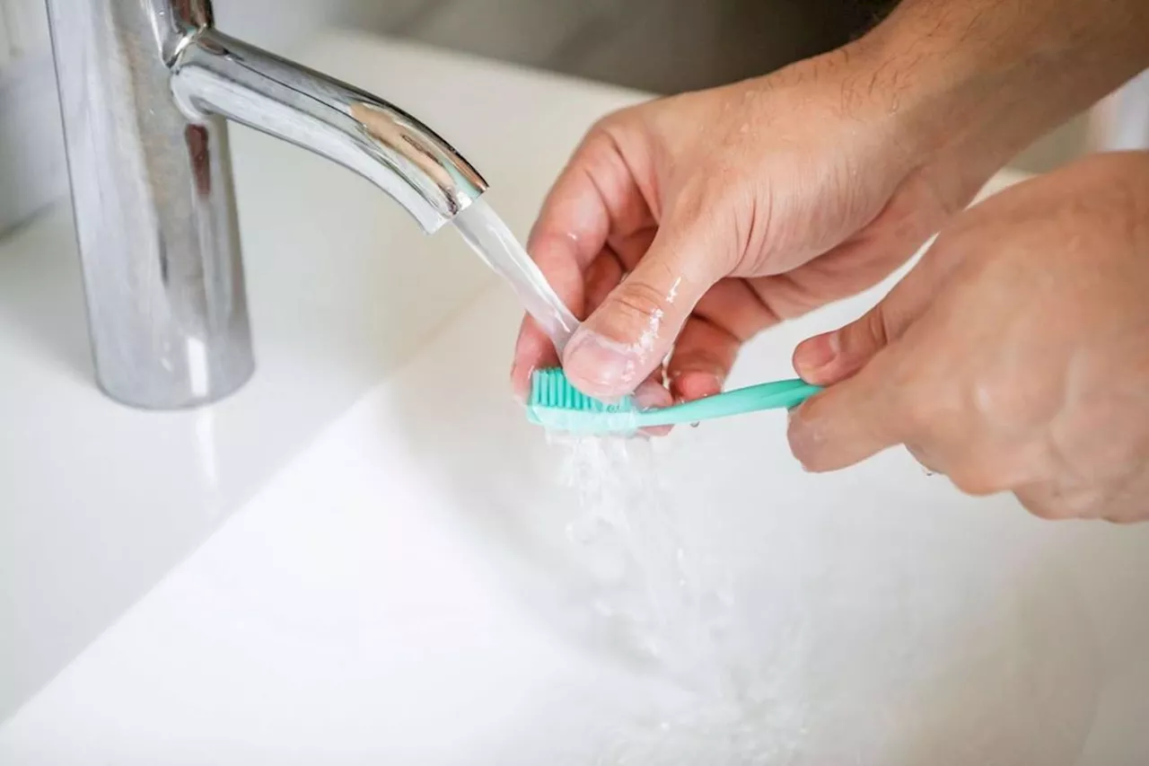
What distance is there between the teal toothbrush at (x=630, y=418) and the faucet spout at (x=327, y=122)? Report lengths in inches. My estimate is 5.0 inches.
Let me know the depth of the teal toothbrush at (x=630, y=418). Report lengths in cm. Depth: 51.0 centimeters.
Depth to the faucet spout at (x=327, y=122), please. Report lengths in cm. Roughly 44.0 centimeters from the viewpoint.
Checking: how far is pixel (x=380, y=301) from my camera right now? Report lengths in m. Somewhere near 0.586 meters.
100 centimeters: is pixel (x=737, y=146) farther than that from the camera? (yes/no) No.
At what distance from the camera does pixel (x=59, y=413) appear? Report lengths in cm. 52.6 centimeters.
